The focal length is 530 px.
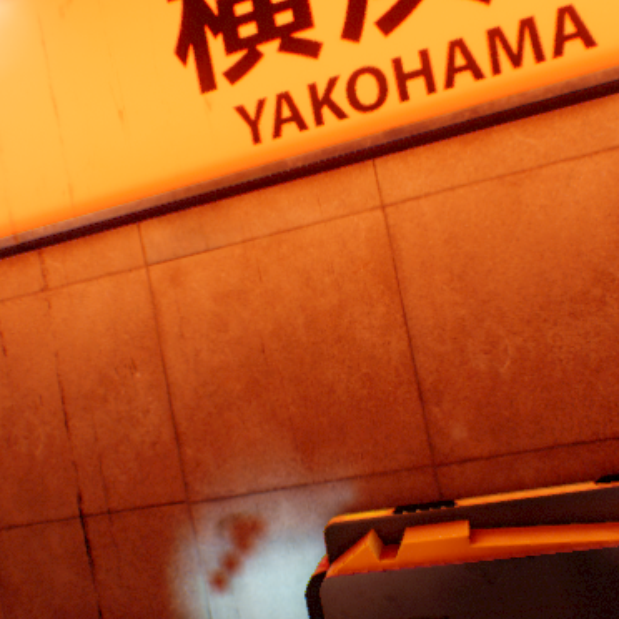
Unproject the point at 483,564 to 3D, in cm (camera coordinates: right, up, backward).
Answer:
(75, -109, -220)

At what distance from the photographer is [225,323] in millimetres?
3286

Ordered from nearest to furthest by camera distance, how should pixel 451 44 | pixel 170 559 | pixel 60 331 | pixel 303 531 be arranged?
1. pixel 451 44
2. pixel 303 531
3. pixel 170 559
4. pixel 60 331

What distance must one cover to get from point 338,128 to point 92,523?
289 cm

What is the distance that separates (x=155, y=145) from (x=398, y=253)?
1.56 meters

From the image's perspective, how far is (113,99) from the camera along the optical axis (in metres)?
3.31

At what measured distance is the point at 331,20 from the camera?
294 cm

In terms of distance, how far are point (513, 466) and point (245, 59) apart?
271 centimetres

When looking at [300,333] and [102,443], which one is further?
[102,443]

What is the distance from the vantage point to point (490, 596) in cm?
219

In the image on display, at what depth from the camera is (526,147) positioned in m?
2.82

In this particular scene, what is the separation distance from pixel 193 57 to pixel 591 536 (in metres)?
3.20

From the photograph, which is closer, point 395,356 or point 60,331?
point 395,356

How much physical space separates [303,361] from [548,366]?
4.48ft

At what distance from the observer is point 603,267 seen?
2.70 m

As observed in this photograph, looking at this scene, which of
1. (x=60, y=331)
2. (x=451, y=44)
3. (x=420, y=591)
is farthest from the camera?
(x=60, y=331)

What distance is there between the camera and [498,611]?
2.17 meters

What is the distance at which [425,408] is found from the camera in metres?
2.94

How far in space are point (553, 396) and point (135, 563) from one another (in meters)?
2.74

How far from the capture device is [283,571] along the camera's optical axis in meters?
3.15

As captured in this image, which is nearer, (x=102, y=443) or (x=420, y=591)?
(x=420, y=591)

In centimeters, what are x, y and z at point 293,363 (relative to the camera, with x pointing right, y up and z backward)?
(-8, -32, -316)

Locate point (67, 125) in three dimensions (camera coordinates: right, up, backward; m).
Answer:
(-1.46, 1.11, -3.39)
